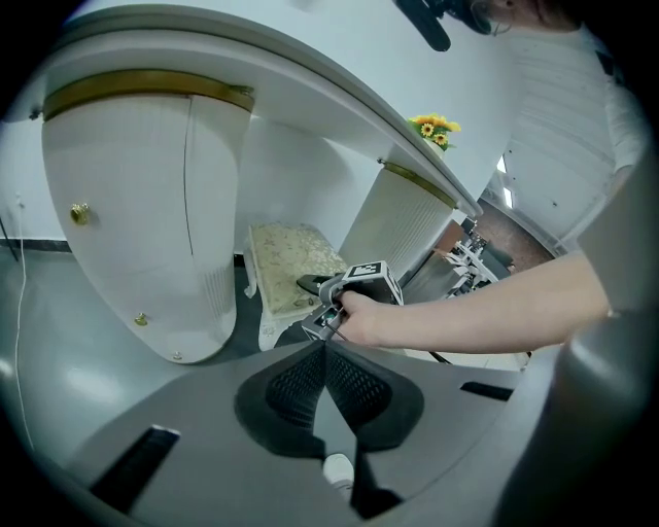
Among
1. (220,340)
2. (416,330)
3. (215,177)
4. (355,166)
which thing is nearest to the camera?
(416,330)

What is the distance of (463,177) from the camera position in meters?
0.879

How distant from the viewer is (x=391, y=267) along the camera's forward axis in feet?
1.621

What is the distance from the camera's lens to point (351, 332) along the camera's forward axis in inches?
7.97

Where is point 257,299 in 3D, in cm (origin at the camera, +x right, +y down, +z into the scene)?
(-33.6, 17.5, 70.3)

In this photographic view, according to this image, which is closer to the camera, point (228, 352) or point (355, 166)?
point (228, 352)

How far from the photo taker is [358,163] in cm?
66.6

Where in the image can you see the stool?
(283, 262)

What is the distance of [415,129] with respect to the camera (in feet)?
1.018

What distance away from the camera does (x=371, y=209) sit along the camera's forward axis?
1.551 ft

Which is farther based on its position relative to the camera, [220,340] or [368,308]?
[220,340]

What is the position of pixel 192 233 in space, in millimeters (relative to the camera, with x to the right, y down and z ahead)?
(-214, -47, 198)

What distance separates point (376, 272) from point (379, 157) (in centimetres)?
40.6

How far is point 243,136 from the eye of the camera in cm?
21.3

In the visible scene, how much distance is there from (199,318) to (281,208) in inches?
22.17

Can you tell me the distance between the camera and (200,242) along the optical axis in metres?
0.226

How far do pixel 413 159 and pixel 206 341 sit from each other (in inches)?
26.55

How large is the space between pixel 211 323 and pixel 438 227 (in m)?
0.726
